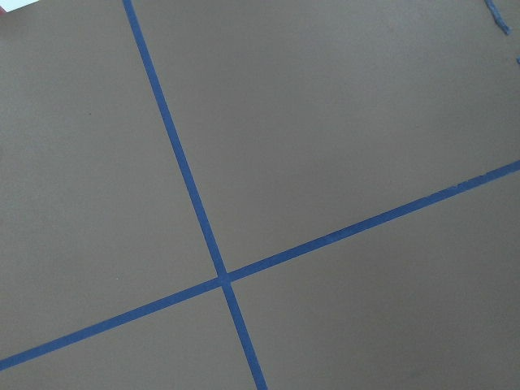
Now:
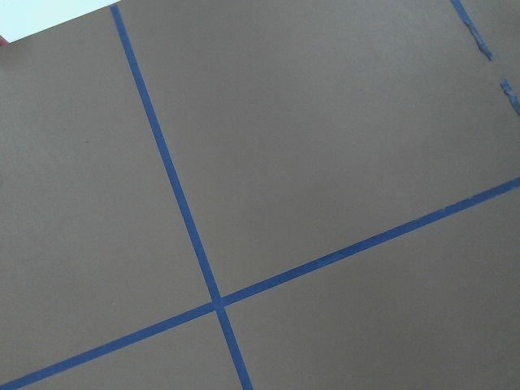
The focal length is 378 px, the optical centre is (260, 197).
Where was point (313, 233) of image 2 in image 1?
[322, 209]
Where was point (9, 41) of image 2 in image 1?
[7, 10]
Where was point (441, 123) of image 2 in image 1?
[455, 98]
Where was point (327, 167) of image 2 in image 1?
[337, 142]
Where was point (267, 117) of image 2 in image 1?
[276, 90]
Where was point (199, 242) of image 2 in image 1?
[205, 217]
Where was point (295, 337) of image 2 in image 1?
[303, 314]
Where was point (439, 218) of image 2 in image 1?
[451, 195]
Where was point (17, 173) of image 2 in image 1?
[18, 145]
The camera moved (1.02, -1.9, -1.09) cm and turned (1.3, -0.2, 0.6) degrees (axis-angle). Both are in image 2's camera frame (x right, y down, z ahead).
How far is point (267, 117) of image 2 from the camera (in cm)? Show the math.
Match in image 1: (276, 90)
Lens distortion: small
Corrected for the turn = (276, 90) rotated by (-1.3, 0.2, -0.6) degrees = (276, 99)
Shift in y = 99 - 117 = -18 px
Pixels from centre = 99 - 197 = -98 px
Depth = (focal length · move down - pixels from centre · move ahead) / shift = (378 · (-1.9) - (-98) · (-1.09)) / (-18) = (-718.2 - 106.82) / (-18) = -825.02 / (-18) = 45.8 cm
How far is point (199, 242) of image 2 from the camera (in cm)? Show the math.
Match in image 1: (205, 217)
Lens distortion: small
Corrected for the turn = (205, 217) rotated by (-1.3, 0.2, -0.6) degrees = (207, 226)
Shift in y = 226 - 242 = -16 px
Pixels from centre = 226 - 197 = 29 px
Depth = (focal length · move down - pixels from centre · move ahead) / shift = (378 · (-1.9) - 29 · (-1.09)) / (-16) = (-718.2 - (-31.61)) / (-16) = -686.59 / (-16) = 42.9 cm
